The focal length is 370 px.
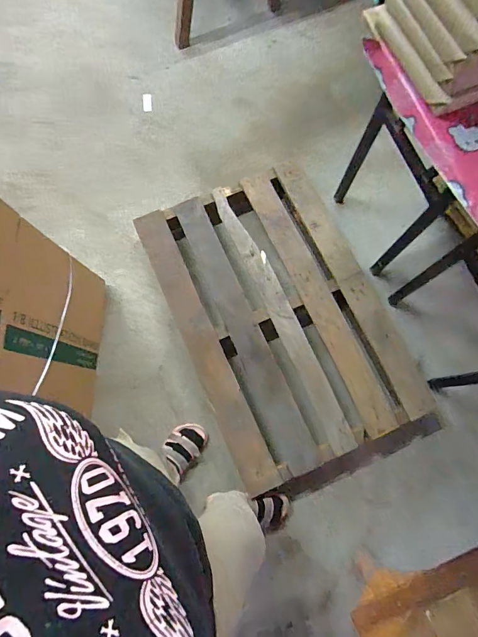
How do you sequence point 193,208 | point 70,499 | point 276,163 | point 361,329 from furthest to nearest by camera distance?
point 276,163 > point 193,208 > point 361,329 > point 70,499

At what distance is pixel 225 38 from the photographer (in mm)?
1703

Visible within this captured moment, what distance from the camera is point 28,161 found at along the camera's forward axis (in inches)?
60.23

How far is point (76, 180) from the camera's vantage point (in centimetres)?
154.0

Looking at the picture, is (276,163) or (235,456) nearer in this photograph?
(235,456)

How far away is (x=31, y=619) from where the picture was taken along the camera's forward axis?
16.2 cm

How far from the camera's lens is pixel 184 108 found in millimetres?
1635

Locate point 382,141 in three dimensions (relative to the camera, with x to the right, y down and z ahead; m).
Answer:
(0.535, -0.664, 1.393)

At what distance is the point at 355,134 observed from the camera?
4.895ft

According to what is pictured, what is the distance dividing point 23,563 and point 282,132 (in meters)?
1.70

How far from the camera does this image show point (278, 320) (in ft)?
4.10

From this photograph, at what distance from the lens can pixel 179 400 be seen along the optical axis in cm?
133.4

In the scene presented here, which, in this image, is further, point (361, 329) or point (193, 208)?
point (193, 208)

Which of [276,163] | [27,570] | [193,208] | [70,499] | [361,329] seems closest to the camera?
[27,570]

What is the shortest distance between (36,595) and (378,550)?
1.28 meters

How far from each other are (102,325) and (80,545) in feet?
3.55

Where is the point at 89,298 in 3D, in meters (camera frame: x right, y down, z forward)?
(-0.467, -0.064, 1.165)

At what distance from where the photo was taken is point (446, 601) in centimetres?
84.2

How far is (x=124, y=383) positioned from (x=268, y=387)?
514 millimetres

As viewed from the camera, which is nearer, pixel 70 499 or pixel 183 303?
pixel 70 499

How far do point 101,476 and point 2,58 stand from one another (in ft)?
7.27

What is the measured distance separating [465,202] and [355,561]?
1.10 m

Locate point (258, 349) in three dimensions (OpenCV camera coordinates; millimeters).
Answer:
(65, 105, 1258)
